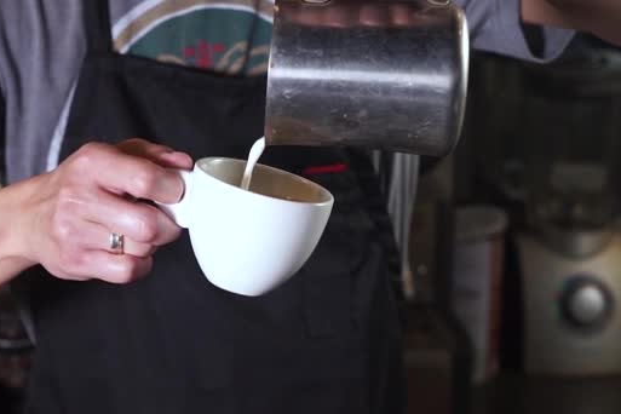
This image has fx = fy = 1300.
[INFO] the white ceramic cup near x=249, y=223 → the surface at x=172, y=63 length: 289 mm
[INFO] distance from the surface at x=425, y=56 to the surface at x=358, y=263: 327 mm
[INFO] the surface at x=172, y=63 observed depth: 1061 mm
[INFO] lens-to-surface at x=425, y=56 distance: 801 mm
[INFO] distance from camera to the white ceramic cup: 809 mm
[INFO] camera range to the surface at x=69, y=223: 857 mm
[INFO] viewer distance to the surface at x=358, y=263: 1096 mm
